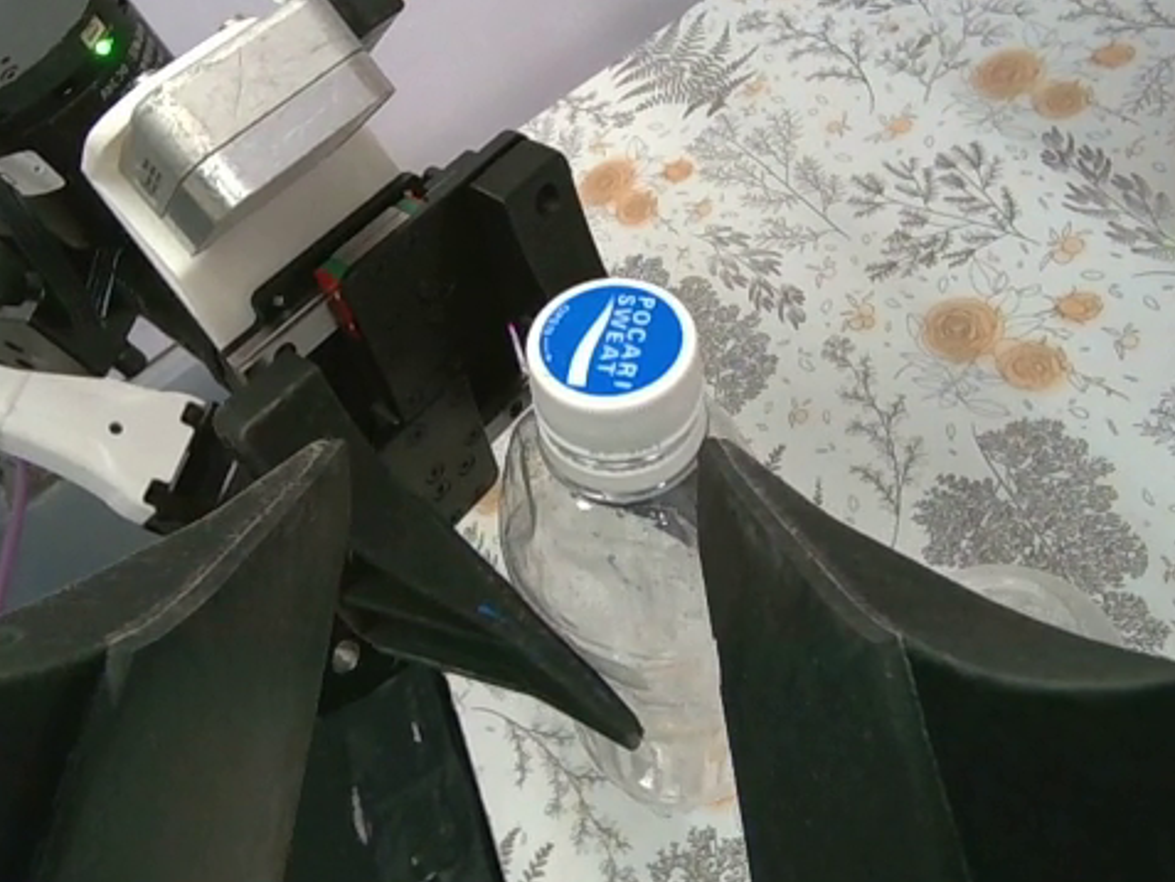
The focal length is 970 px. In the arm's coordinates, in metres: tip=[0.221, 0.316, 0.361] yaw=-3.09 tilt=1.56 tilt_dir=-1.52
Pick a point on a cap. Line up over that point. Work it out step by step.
Cap: pixel (614, 363)
Spot straight below the gripper: (645, 586)
Gap right in the image ≈ 0.014 m, after correcting for the viewing angle (in raw pixels, the point is left of the landing spot)
Gap up in the image ≈ 0.019 m
Image right, in the arm's axes = (cos(yaw), sin(yaw)) = (cos(-3.09), sin(-3.09)) = (-0.999, -0.052)
Image up, in the arm's axes = (-sin(yaw), cos(yaw)) = (0.052, -0.999)
Move = gap right · image right + gap up · image up = 0.014 · (-0.999, -0.052) + 0.019 · (0.052, -0.999) = (-0.013, -0.020) m
Goal = tip + move = (0.221, 0.316) + (-0.013, -0.020) = (0.208, 0.296) m
Length of the move = √((-0.013)² + (-0.020)²) = 0.024 m
Lined up before moving (within 0.02 m)? 0.024 ≥ 0.02, so no
